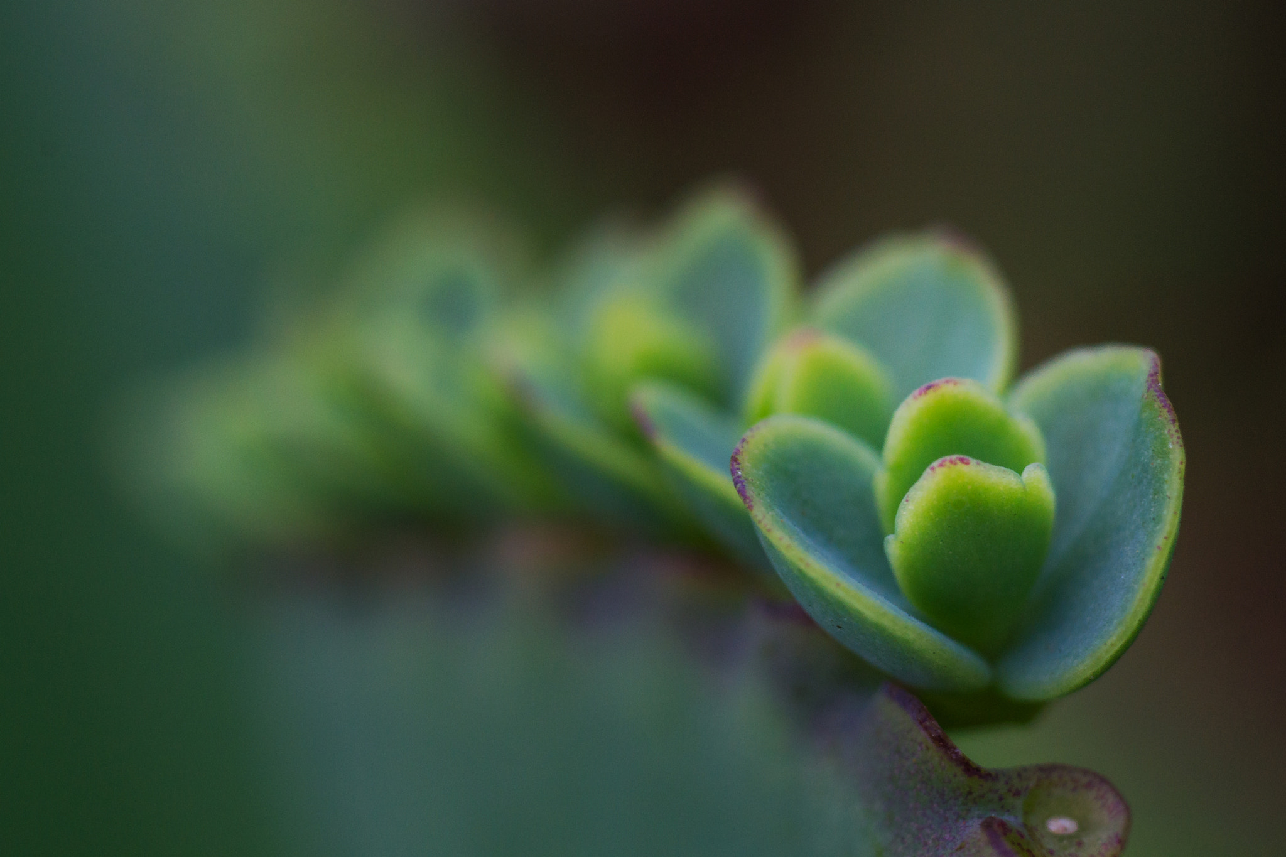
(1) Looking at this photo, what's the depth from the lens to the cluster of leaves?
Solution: ~4.2 cm
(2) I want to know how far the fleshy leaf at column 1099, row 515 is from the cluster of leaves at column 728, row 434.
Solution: ~1.0 cm
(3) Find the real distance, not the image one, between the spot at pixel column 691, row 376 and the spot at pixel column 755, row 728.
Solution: ~1.1 cm
